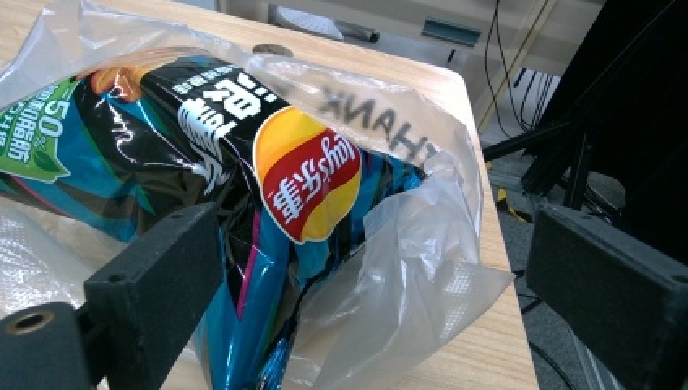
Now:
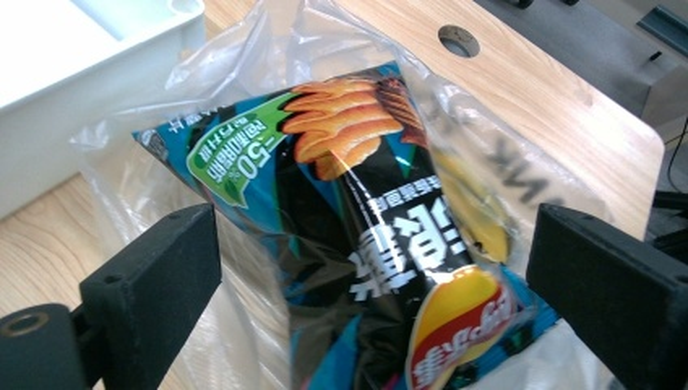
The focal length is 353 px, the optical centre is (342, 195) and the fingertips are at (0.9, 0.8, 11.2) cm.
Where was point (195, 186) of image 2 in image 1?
[5, 185]
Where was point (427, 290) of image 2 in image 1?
[254, 130]
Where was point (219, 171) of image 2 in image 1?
[22, 147]
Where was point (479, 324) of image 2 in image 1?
[322, 155]
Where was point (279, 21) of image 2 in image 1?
[69, 38]
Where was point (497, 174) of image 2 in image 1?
[337, 115]
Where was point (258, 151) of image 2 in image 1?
[56, 106]
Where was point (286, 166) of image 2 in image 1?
[90, 106]
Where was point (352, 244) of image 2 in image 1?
[181, 142]
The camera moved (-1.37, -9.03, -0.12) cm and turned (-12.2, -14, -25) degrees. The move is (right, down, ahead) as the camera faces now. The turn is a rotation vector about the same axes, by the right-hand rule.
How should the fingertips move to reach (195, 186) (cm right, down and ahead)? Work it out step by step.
Match in image 1: (5, 185)
Lens distortion: small
With the camera's turn undone = (5, 185) rotated by (12.2, 14, 25) degrees = (169, 7)
Parallax in y = 7 - 186 = -179 px
Pixels from centre = 7 - 195 = -188 px
Depth = (focal length * move down - pixels from centre * move ahead) / parallax = (353 * (-9.03) - (-188) * (-0.12)) / (-179) = (-3187.59 - 22.56) / (-179) = -3210.15 / (-179) = 17.9 cm
Right of the camera = (x - centre x) * depth / focal length = (195 - 342) * 17.9 / 353 = -7.5 cm
Down from the camera = (y - centre y) * depth / focal length = (186 - 195) * 17.9 / 353 = -0.5 cm
Offset = (right, down, depth) - fingertips = (-7.5, -0.5, 17.9) - (0.9, 0.8, 11.2) = (-8.4, -1.3, 6.7) cm
Is that point where the fingertips would close? no
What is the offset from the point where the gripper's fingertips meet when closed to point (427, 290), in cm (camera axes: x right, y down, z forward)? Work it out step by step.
Match in image 1: (254, 130)
Lens distortion: small
With the camera's turn undone = (254, 130) rotated by (12.2, 14, 25) degrees = (391, 37)
Parallax in y = 37 - 290 = -253 px
Pixels from centre = 37 - 195 = -158 px
Depth = (focal length * move down - pixels from centre * move ahead) / parallax = (353 * (-9.03) - (-158) * (-0.12)) / (-253) = (-3187.59 - 18.96) / (-253) = -3206.55 / (-253) = 12.7 cm
Right of the camera = (x - centre x) * depth / focal length = (427 - 342) * 12.7 / 353 = 3.1 cm
Down from the camera = (y - centre y) * depth / focal length = (290 - 195) * 12.7 / 353 = 3.4 cm
Offset = (right, down, depth) - fingertips = (3.1, 3.4, 12.7) - (0.9, 0.8, 11.2) = (2.2, 2.6, 1.5) cm
Is that point where the fingertips would close? no
